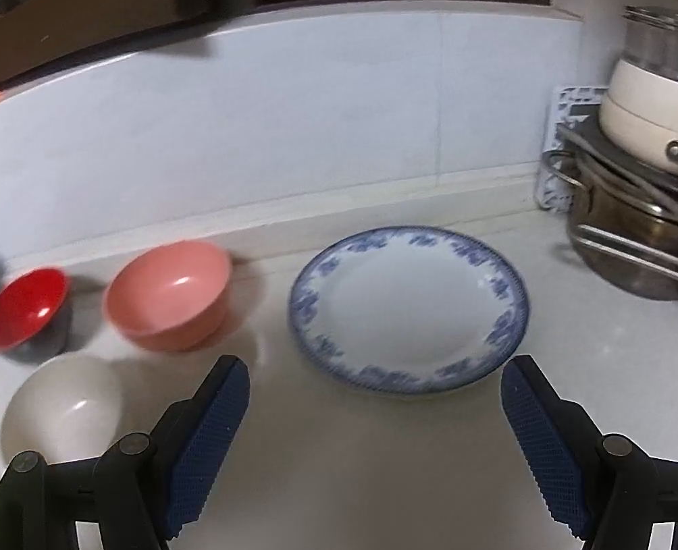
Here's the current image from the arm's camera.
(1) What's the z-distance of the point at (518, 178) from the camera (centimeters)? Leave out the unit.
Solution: 44.1
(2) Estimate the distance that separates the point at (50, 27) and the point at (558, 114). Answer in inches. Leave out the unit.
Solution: 20.4
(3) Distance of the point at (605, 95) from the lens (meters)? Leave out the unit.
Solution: 0.320
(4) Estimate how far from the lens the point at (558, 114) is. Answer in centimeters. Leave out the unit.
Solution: 37.1
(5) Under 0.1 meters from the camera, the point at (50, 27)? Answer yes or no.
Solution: No.
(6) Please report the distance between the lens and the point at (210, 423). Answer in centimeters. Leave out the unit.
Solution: 8.9
